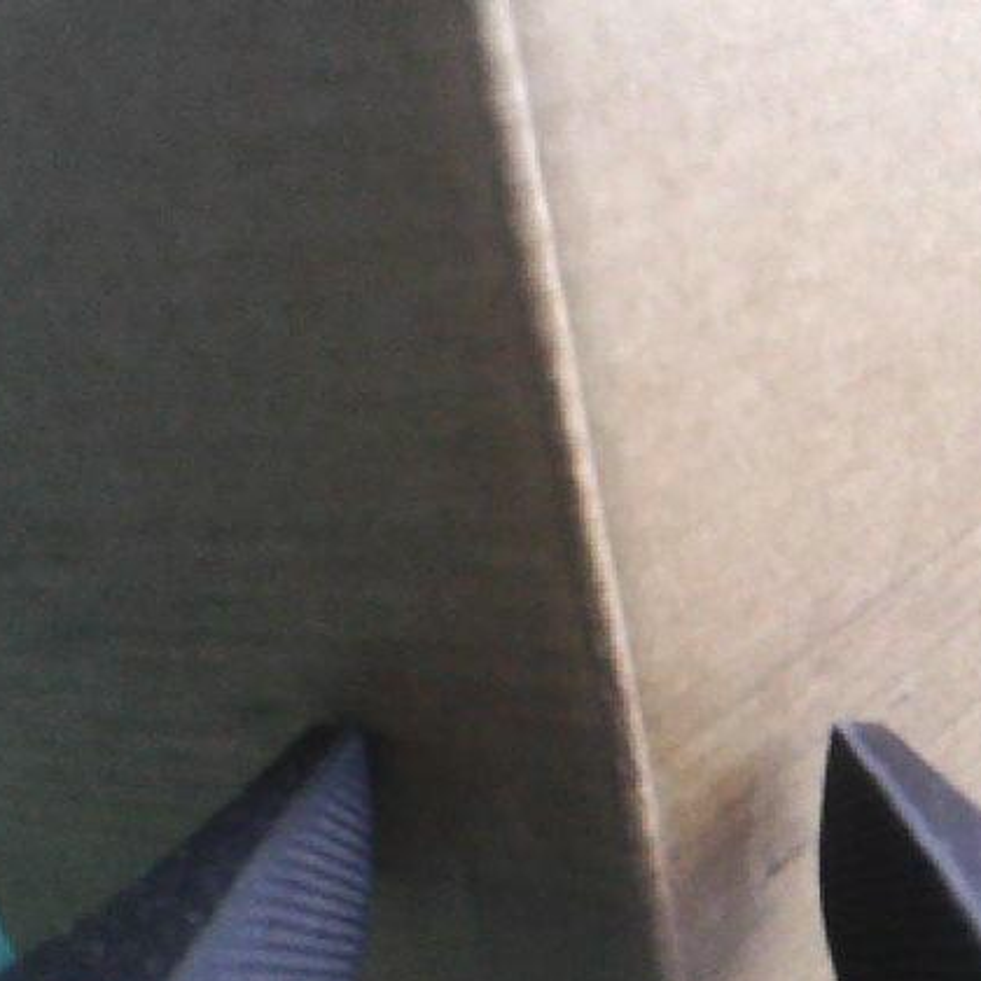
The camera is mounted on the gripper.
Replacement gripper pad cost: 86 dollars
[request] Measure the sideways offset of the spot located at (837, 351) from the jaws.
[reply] right: 2.5 centimetres
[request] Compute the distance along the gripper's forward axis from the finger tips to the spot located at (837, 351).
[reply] 2.4 centimetres
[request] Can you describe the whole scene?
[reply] Two dark, pointed gripper fingers reach in from the bottom corners, and the left one shows a ridged inner face. Between them, a thin pale edge runs from the top down toward the bottom, separating a dark, shadowed surface on the left from a bright tan surface on the right. The picture is somewhat blurry, and a bit of teal shows at the lower left edge.
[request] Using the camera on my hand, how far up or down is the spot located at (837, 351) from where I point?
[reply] up: 4.3 centimetres
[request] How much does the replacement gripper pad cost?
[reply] The replacement gripper pad costs 86 dollars.
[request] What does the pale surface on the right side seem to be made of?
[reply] Wood, or something wood-like
